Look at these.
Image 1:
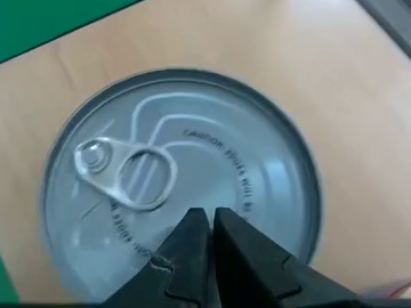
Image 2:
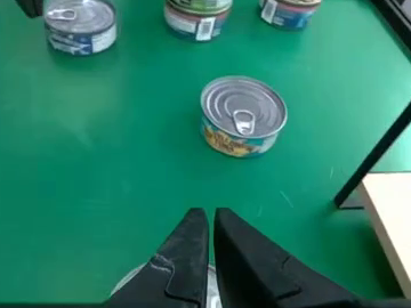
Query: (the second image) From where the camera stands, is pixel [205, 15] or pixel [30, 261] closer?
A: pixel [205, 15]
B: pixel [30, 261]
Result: B
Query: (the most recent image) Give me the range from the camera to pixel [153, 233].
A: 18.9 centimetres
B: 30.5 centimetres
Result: B
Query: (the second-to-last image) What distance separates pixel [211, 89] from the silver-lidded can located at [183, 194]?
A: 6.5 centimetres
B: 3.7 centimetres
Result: B
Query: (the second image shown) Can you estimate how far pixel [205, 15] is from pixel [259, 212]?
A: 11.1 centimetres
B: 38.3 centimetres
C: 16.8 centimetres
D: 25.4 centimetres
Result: D
